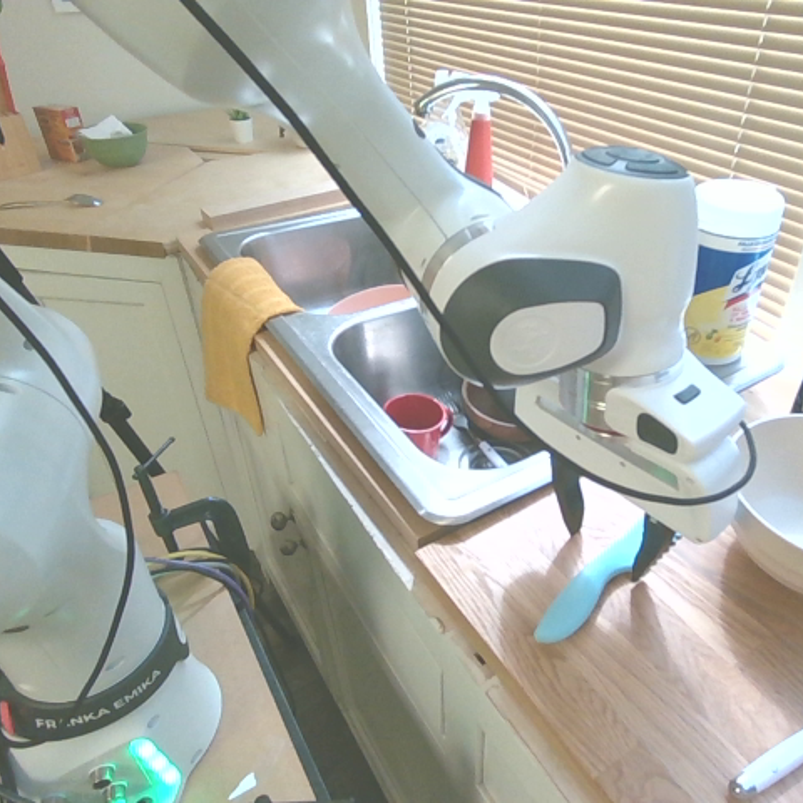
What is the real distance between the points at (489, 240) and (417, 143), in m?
0.096
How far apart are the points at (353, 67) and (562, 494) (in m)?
0.381
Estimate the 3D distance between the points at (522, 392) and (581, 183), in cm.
21.9
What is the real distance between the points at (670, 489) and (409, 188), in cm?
27.3
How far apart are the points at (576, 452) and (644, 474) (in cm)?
6.9
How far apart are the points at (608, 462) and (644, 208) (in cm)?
20.9
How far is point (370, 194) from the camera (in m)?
0.433
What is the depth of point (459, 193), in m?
0.445
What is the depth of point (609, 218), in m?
0.371
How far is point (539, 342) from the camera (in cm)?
37.9
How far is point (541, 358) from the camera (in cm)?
38.6
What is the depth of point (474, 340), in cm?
37.4
